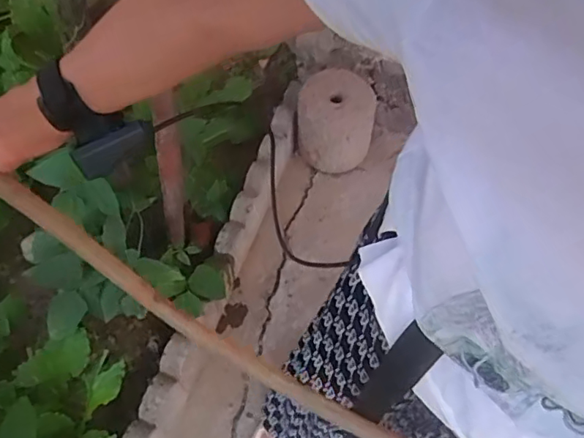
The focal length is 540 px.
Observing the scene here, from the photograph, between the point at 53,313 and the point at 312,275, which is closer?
the point at 53,313

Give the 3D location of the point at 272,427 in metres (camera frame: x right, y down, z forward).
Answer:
(-0.041, 0.444, 1.157)

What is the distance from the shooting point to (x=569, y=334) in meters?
0.25

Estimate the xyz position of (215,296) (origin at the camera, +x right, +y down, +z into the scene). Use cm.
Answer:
(-17.4, 17.5, 123.3)

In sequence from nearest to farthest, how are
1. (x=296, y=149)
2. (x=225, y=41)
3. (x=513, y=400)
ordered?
(x=513, y=400) → (x=225, y=41) → (x=296, y=149)

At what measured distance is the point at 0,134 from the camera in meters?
0.46

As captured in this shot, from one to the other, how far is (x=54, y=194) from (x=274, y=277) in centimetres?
57.2

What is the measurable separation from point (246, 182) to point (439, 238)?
109.9 cm

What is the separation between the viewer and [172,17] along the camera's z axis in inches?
15.57

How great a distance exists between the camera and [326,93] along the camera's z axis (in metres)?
1.43

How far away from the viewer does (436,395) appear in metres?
0.41

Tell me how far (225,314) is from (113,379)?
1.148ft

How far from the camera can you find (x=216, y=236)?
1.28 meters

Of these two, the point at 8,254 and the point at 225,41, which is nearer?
the point at 225,41

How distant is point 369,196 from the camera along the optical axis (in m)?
1.51

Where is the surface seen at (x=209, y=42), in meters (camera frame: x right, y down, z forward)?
(-0.060, -0.128, 0.394)

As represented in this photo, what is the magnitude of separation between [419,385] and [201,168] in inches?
39.97

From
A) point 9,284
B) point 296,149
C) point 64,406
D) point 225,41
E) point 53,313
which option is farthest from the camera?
point 296,149

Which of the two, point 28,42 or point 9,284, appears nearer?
point 9,284

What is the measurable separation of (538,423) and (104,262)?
1.288 feet

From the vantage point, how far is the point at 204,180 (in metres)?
1.36

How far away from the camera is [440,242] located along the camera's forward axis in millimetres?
306

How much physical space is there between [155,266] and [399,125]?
3.008ft
